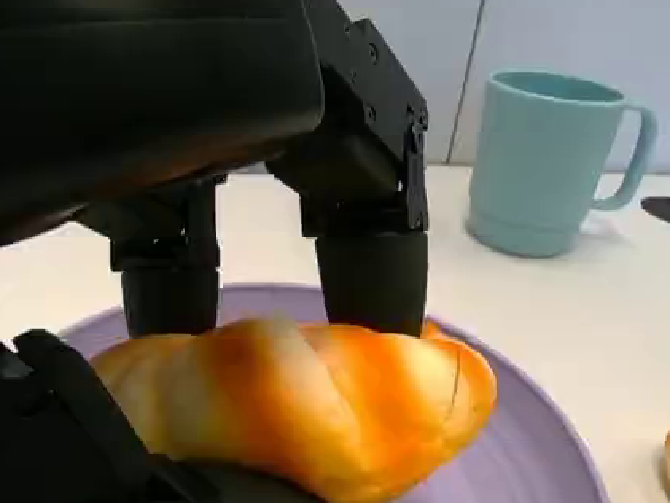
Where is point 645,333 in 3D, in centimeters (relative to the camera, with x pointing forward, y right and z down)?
(30.9, 15.4, 4.1)

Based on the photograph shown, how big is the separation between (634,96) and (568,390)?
318 mm

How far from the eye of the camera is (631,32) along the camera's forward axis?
464mm

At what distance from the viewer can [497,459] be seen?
0.701ft

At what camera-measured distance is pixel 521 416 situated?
0.219m

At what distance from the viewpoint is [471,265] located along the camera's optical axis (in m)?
0.356

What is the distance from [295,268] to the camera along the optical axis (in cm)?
33.6

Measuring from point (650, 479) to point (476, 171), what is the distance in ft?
0.669

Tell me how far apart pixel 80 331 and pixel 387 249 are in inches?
5.66

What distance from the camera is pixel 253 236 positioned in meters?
0.365

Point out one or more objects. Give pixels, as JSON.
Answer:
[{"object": "roll", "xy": [307, 405]}]

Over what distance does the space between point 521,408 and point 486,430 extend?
0.015m

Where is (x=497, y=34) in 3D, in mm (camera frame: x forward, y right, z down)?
(454, 115, -154)

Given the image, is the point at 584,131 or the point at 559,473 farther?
the point at 584,131

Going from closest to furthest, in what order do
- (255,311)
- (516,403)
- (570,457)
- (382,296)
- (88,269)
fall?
1. (382,296)
2. (570,457)
3. (516,403)
4. (255,311)
5. (88,269)

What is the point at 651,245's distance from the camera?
0.404m

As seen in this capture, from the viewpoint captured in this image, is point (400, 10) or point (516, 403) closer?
point (516, 403)

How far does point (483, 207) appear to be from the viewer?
37.4cm
